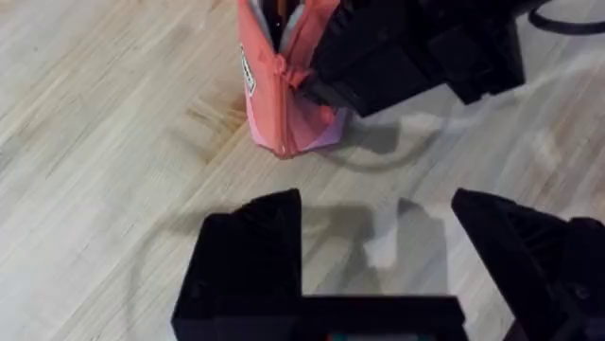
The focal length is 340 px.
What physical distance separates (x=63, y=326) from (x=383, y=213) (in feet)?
0.882

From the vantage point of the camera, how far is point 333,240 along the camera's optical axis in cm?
29.2

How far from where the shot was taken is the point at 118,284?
0.271 m

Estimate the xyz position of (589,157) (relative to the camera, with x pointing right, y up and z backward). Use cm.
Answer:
(27.5, 1.5, -32.7)

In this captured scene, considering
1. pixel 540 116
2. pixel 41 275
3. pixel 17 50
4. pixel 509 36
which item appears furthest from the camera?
pixel 540 116

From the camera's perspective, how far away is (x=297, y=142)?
26.1 cm

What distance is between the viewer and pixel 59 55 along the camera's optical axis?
29.8 centimetres

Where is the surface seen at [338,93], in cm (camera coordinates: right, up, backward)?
(2.0, 4.2, -17.9)

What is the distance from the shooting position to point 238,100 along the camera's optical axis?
1.002 feet

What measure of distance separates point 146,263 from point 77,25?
0.714ft

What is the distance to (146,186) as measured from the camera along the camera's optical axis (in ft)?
0.938

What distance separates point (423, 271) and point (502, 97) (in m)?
0.183

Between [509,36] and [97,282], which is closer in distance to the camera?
[509,36]

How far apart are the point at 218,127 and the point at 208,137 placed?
13 mm

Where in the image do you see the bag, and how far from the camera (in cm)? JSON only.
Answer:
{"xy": [269, 90], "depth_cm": 23.9}

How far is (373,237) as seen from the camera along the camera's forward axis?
11.65 inches

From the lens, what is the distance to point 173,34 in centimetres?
31.0

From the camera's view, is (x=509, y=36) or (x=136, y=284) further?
(x=136, y=284)
